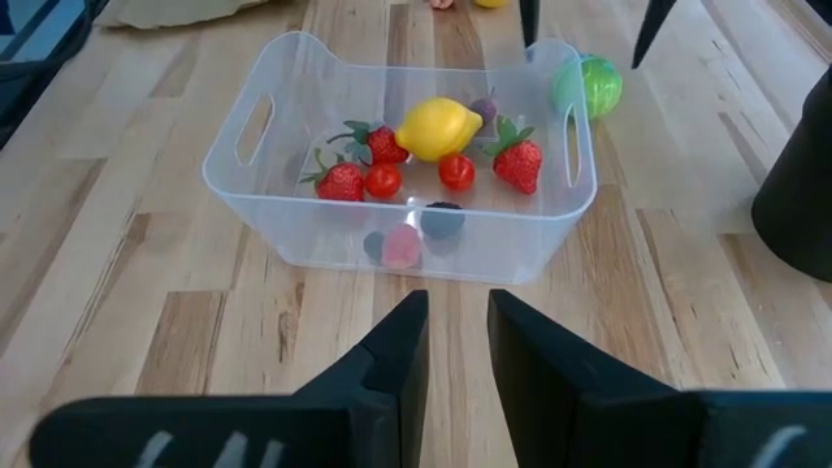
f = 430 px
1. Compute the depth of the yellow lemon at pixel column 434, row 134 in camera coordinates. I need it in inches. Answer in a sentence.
From where the picture was taken, the yellow lemon at pixel column 434, row 134 is about 10.9in away.
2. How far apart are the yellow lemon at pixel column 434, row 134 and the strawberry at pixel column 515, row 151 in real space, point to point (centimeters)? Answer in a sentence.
The actual distance between the yellow lemon at pixel column 434, row 134 and the strawberry at pixel column 515, row 151 is close to 5.5cm.
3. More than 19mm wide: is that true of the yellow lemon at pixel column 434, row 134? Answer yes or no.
yes
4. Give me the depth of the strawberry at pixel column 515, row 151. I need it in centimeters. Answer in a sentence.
The range from the camera to the strawberry at pixel column 515, row 151 is 28.4cm.
